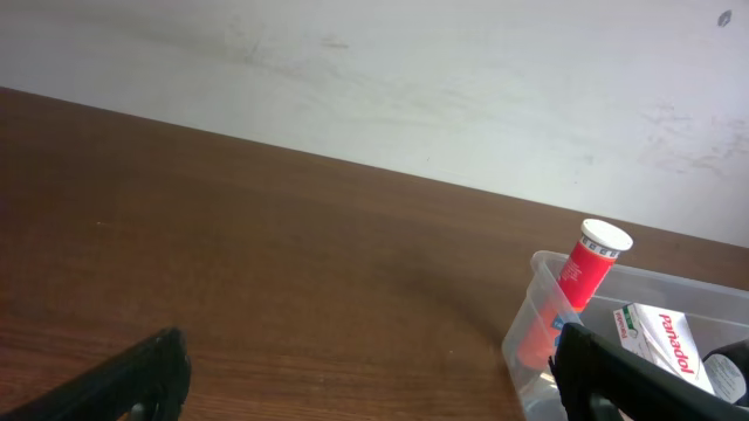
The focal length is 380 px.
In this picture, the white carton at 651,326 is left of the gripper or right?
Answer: right
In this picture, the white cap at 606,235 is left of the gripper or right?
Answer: right
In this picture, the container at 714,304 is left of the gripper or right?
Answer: right
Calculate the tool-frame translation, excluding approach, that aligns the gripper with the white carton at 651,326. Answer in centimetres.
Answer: right: 22.4 cm, down: 14.7 cm
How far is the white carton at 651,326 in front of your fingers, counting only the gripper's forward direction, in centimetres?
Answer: 16.3 cm
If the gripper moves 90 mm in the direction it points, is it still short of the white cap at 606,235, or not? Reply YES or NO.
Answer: YES
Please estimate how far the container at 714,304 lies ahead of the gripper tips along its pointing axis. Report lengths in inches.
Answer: 7.6 in
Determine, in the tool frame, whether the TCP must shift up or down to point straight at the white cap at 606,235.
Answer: down
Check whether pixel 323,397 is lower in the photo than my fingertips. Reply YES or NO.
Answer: YES
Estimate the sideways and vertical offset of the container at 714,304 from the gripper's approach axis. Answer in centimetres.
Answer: right: 30.1 cm, down: 14.9 cm
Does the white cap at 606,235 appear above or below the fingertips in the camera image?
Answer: above
